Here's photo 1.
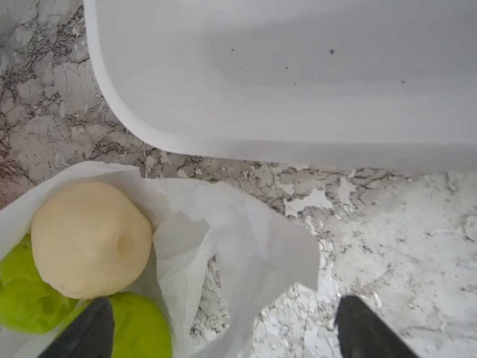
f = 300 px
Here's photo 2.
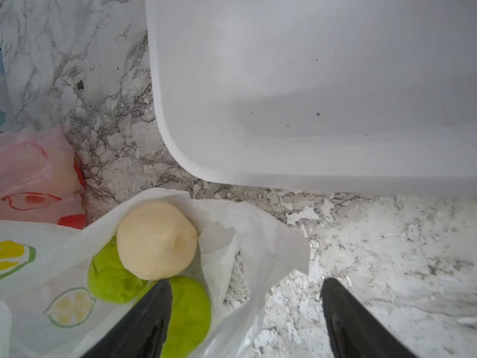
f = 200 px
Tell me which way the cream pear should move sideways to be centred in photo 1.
right
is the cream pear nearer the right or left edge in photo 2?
left
